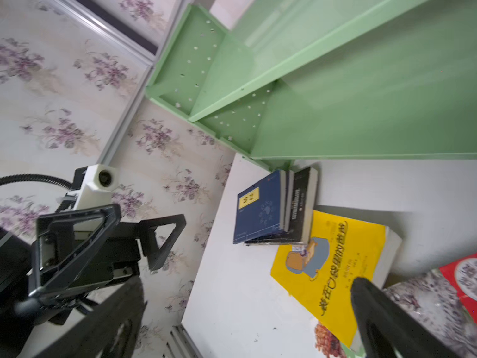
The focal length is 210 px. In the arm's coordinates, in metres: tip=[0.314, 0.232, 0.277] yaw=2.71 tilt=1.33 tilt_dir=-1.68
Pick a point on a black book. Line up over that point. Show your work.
Black book: pixel (303, 202)
Spot straight below the gripper: (437, 332)
Gap right in the picture ≈ -0.130 m
Gap up in the picture ≈ 0.206 m
Picture right, in the arm's axes = (cos(yaw), sin(yaw)) = (cos(2.71), sin(2.71)) = (-0.908, 0.418)
Picture up, in the arm's axes = (-sin(yaw), cos(yaw)) = (-0.418, -0.908)
Move = gap right × picture right + gap up × picture up = -0.130 × (-0.908, 0.418) + 0.206 × (-0.418, -0.908) = (0.032, -0.241) m
Target = tip + move = (0.314, 0.232) + (0.032, -0.241) = (0.346, -0.009) m
Distance to move = √(0.032² + (-0.241)²) = 0.243 m
Lined up to begin with (within 0.02 m)? 0.243 ≥ 0.02, so no
